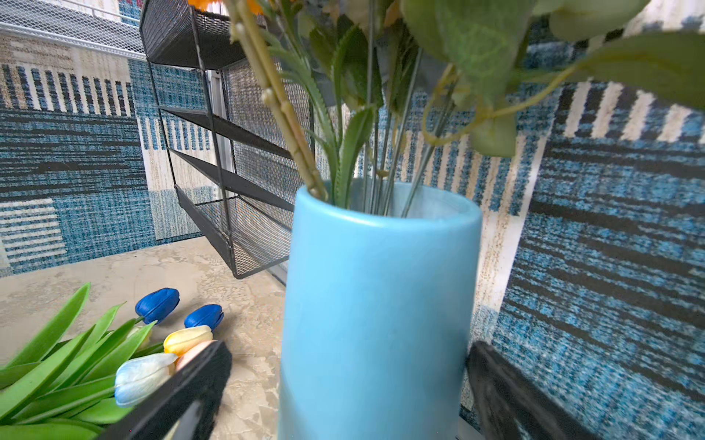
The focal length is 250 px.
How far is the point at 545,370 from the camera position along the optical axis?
0.206 meters

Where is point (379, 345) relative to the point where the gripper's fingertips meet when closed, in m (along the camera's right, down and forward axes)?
(0.011, -0.013, -0.017)

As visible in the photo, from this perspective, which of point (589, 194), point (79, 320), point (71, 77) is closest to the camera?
point (589, 194)

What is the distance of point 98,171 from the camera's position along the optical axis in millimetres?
492

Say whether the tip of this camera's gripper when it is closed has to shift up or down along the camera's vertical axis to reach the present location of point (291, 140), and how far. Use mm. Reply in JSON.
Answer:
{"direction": "up", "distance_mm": 74}

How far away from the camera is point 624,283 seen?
0.167m

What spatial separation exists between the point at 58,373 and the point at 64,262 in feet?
1.403

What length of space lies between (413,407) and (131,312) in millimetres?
418

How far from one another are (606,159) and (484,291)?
0.427 ft

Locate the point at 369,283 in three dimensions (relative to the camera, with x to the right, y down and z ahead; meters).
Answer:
(0.006, 0.019, 0.075)

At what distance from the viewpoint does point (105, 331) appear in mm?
262

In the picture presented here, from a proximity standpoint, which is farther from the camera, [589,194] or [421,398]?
[589,194]

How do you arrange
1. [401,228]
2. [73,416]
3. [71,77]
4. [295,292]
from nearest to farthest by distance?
[401,228] < [295,292] < [73,416] < [71,77]

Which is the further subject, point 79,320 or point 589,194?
point 79,320

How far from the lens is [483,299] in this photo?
234mm

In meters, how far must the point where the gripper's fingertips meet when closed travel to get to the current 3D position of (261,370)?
0.228

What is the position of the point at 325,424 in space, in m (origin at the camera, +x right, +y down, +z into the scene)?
(-0.008, 0.068, 0.087)

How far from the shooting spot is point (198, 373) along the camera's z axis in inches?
3.01

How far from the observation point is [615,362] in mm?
175

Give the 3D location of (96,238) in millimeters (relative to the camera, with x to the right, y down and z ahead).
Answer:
(-524, 43, 514)

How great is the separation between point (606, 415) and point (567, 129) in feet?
0.649

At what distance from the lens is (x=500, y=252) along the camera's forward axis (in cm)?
21.9

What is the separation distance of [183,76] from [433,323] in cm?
68.6

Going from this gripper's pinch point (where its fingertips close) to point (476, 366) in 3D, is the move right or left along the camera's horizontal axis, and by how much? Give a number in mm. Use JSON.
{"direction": "right", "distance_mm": 47}

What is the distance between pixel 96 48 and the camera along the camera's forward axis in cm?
42.5

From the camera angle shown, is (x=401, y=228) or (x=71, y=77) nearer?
(x=401, y=228)

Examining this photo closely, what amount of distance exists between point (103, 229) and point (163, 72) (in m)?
0.333
